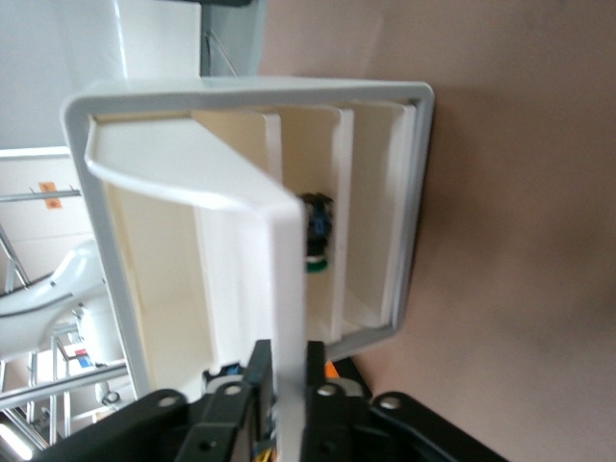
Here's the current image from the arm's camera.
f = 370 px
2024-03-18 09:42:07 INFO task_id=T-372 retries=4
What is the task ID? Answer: T-372
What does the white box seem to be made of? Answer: It seems to be made of plastic.
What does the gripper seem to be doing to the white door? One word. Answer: Opening
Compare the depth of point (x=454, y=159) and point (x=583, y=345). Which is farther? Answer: Farther: point (x=454, y=159)
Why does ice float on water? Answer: Ice floats because it is less dense than liquid water.
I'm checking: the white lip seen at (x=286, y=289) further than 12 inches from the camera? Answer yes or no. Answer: No.
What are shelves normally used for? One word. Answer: Storage
